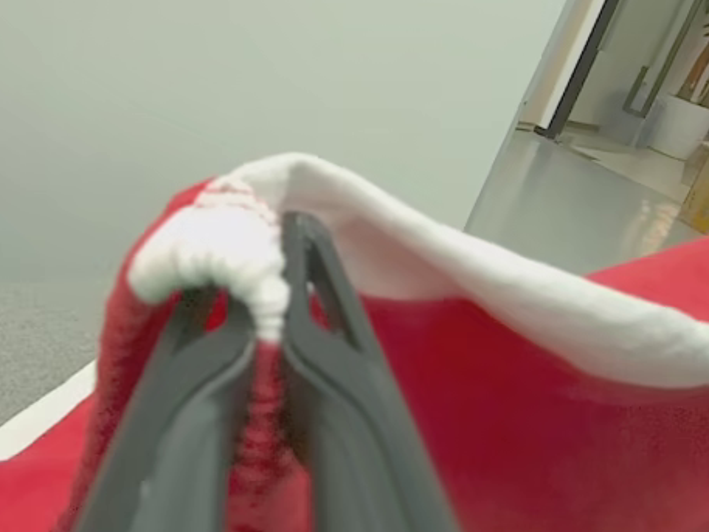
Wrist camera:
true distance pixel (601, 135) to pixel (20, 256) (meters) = 4.48
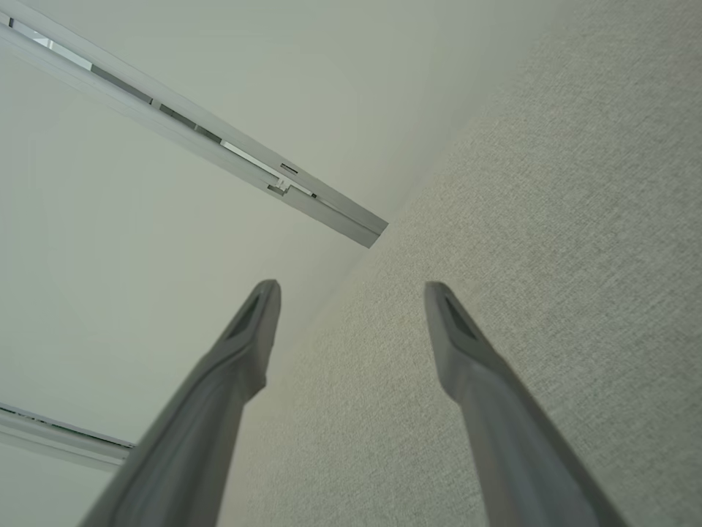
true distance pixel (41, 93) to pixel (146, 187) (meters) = 0.23
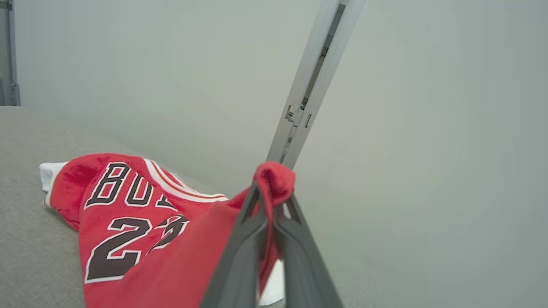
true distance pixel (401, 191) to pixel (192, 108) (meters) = 0.58
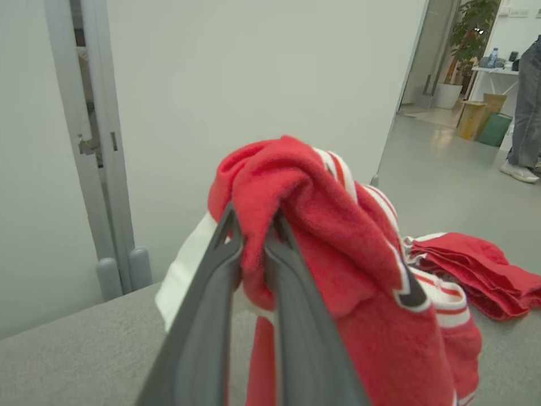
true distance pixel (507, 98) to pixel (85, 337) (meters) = 3.91
